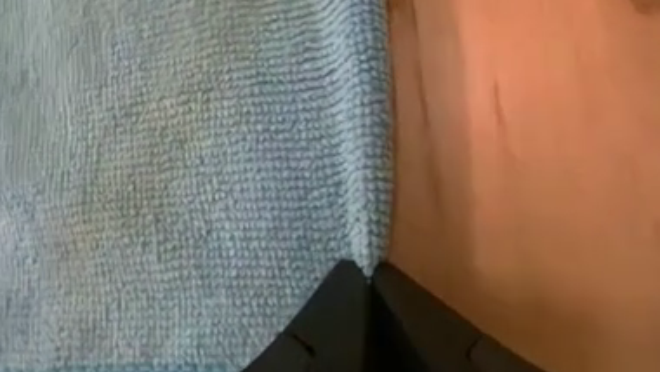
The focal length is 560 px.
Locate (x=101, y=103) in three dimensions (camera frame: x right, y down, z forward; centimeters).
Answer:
(-5.0, -1.8, 12.4)

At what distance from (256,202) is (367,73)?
3.3 centimetres

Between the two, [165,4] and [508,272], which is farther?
[165,4]

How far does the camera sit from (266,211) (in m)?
0.111

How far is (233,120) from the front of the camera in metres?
0.115

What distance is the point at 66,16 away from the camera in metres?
0.129

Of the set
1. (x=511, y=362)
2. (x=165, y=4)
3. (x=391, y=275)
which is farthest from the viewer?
(x=165, y=4)

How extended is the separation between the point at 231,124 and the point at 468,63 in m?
0.048

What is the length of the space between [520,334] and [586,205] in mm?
25

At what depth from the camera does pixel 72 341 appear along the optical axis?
0.119m

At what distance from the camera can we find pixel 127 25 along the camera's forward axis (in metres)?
0.124

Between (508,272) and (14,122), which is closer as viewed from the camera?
(508,272)

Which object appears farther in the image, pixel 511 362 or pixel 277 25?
pixel 277 25

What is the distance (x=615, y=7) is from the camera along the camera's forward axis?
0.329 ft

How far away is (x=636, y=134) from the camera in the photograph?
9.7cm

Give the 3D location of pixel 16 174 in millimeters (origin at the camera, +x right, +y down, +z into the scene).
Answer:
(-72, -3, 127)

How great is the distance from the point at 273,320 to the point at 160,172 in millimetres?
39

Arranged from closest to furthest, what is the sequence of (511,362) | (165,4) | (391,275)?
(511,362) < (391,275) < (165,4)

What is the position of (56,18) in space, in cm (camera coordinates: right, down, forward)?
(-6.4, -3.9, 13.0)

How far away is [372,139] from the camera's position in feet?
0.347

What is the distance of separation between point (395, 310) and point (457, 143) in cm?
3.7

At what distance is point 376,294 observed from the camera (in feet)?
0.295

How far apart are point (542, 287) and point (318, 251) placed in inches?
1.61
